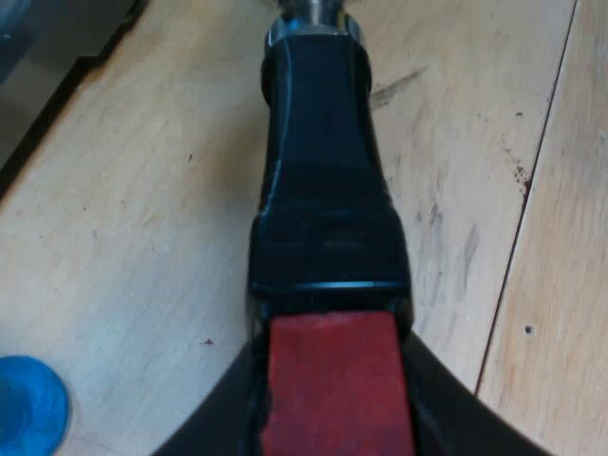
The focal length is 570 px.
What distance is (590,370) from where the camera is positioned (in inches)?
10.73

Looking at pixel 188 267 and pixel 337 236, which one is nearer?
pixel 337 236

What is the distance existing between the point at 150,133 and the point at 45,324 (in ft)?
0.372

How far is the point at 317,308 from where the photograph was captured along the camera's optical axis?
90 mm

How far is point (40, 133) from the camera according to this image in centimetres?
30.9

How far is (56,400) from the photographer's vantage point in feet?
0.783

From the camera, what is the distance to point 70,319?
0.267 metres

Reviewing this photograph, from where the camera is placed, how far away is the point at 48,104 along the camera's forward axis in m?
0.296

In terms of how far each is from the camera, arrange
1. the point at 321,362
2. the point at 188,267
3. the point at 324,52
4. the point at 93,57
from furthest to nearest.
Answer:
1. the point at 93,57
2. the point at 188,267
3. the point at 324,52
4. the point at 321,362

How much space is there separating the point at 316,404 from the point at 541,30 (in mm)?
353

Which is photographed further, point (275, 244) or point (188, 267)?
point (188, 267)

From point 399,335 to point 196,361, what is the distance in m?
0.181

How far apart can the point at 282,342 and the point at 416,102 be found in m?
0.273

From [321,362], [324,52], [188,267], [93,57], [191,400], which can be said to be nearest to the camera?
[321,362]

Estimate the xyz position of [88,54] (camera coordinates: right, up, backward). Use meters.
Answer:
(-0.117, 0.099, -0.305)

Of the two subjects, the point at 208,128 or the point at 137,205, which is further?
the point at 208,128

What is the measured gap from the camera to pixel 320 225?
3.78 inches

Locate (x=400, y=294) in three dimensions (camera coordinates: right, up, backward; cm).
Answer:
(1.4, -0.8, -9.1)

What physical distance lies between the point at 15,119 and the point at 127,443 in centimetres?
15.6

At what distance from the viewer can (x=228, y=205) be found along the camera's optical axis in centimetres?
29.8

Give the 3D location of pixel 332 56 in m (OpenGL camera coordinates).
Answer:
(0.005, 0.041, -0.126)

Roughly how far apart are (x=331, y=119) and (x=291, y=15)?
0.150 feet

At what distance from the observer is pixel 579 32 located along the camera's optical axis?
0.367 metres
